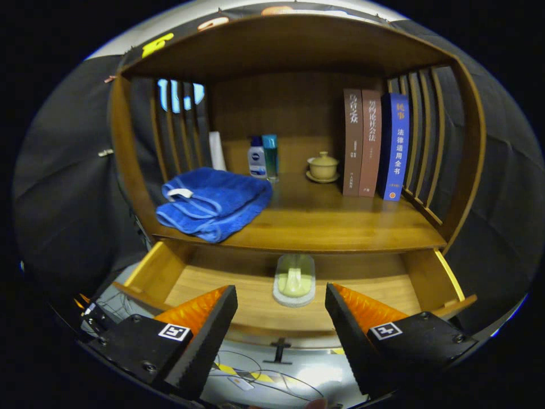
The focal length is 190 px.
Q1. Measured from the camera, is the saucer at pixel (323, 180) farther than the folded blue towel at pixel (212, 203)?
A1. Yes

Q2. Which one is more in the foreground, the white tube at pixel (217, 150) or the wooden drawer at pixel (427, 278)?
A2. The wooden drawer

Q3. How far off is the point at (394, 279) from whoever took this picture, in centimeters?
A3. 27.7 centimeters

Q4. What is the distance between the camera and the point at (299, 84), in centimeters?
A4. 41.3 centimeters

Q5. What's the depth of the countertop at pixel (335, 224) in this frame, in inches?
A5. 11.8 inches

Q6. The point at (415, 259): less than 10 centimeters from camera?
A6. No

